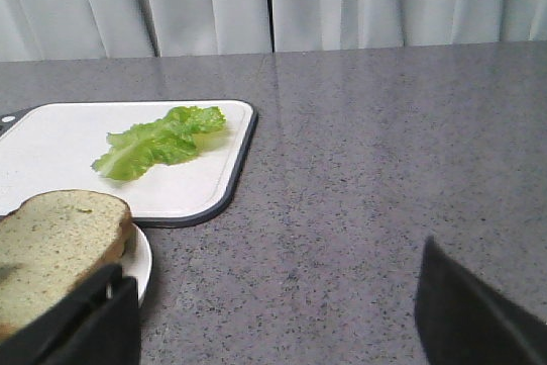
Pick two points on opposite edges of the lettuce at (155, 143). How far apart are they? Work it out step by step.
Actual span ≈ 14.6 cm
Endpoints: (93, 168), (223, 117)
Span in pixels = sqrt((223 - 93)^2 + (168 - 117)^2) = 140 px
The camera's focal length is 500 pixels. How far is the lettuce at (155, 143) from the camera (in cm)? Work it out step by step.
Depth = focal length * actual span / span in pixels = 500 * 14.6 / 140 = 52.1 cm
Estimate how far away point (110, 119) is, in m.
0.62
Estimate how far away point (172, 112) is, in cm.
58.3
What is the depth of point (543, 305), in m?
0.33
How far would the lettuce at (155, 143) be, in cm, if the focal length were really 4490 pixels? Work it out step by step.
Depth = focal length * actual span / span in pixels = 4490 * 14.6 / 140 = 468.2 cm
